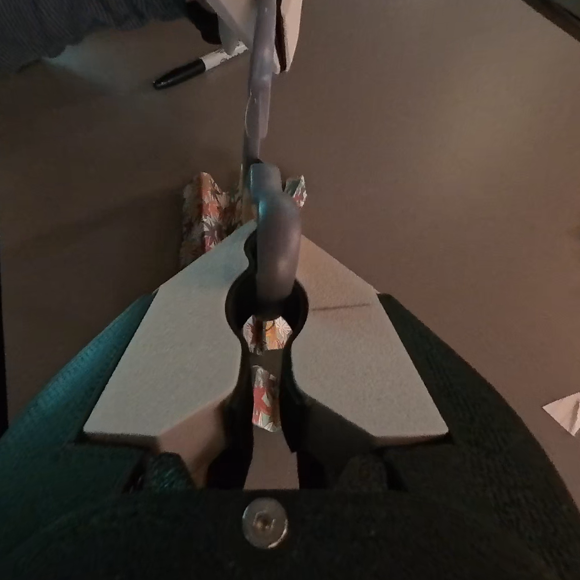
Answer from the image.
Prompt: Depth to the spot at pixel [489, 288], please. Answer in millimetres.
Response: 261 millimetres

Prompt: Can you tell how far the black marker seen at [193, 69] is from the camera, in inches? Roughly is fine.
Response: 13 inches

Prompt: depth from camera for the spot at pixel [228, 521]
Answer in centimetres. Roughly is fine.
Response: 5 centimetres

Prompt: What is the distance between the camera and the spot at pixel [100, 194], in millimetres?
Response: 279 millimetres

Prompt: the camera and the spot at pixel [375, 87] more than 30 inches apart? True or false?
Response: False

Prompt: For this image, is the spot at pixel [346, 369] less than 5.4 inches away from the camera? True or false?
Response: True

